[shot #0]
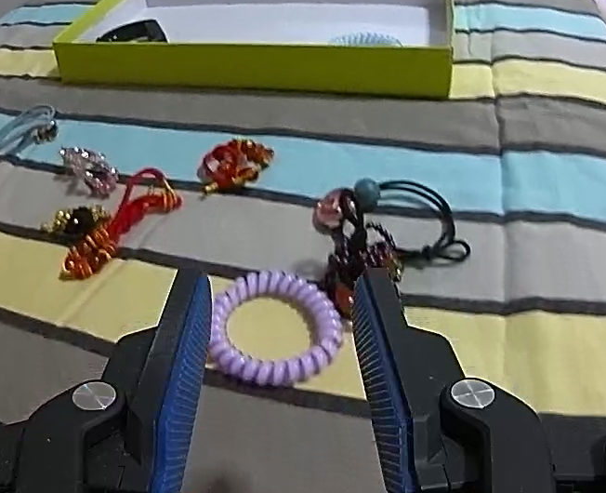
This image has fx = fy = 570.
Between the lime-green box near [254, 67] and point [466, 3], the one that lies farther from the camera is point [466, 3].
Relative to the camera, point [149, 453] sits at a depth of 3.0 inches.
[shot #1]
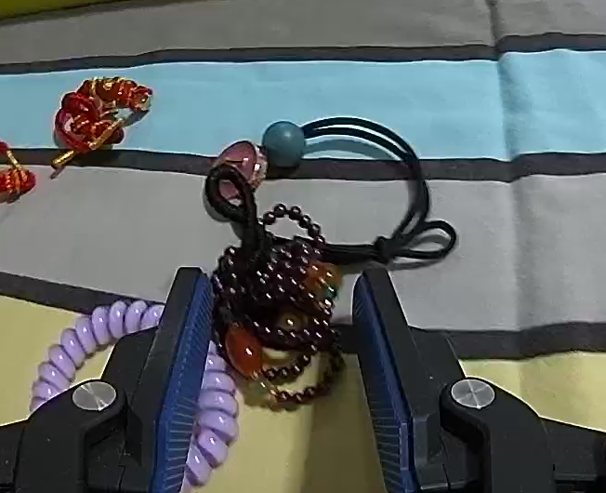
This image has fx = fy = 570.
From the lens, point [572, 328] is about 4.9 inches away.
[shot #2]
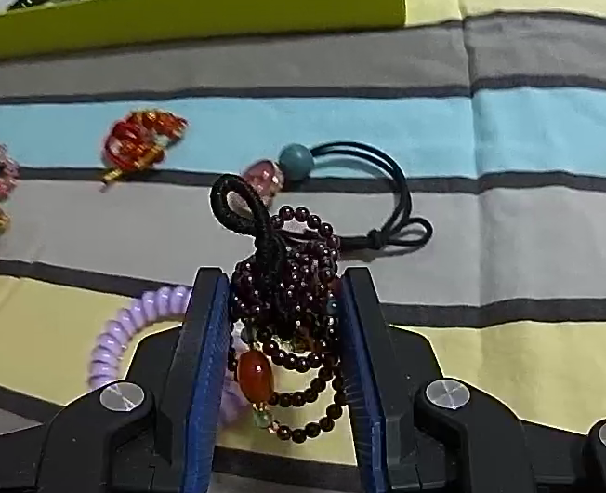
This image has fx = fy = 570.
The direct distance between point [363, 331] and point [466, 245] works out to 3.7 inches.
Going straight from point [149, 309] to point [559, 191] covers 5.6 inches.
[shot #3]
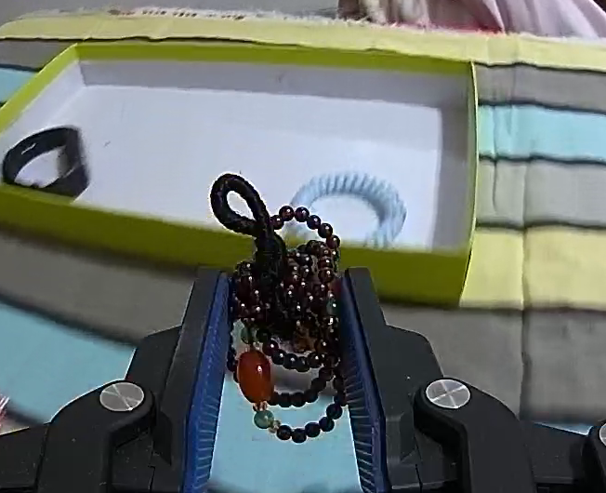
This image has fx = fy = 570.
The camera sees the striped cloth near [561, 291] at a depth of 9.2 inches.
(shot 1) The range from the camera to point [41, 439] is 2.8 inches.
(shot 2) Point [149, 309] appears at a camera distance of 7.1 inches.
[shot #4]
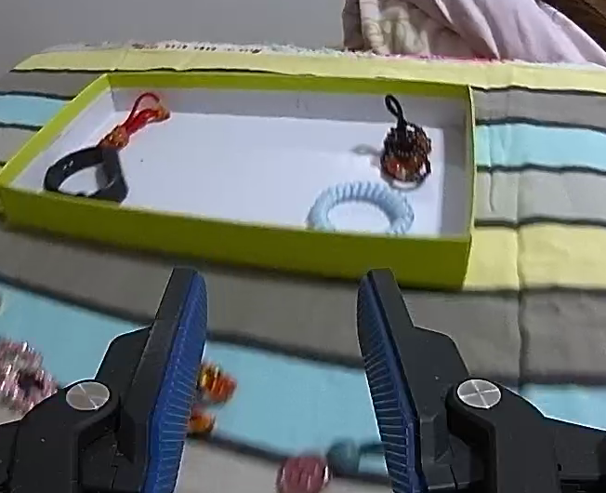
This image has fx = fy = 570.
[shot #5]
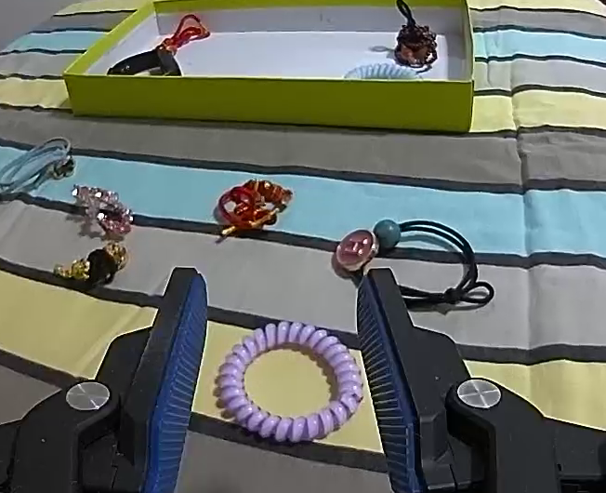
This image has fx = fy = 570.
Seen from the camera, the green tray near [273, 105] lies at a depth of 13.4 inches.
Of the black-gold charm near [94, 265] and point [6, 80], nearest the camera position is the black-gold charm near [94, 265].
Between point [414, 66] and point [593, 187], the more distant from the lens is point [414, 66].
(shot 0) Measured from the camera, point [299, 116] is 12.9 inches away.
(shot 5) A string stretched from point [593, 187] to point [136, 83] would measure 11.2 inches.
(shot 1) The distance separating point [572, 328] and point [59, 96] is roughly 7.7 inches.
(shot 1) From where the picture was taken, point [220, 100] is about 7.4 inches away.
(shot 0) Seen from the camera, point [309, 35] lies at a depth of 15.9 inches.
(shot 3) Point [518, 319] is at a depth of 9.0 inches.
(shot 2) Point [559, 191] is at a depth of 7.3 inches.
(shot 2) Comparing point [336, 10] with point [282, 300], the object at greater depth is point [336, 10].
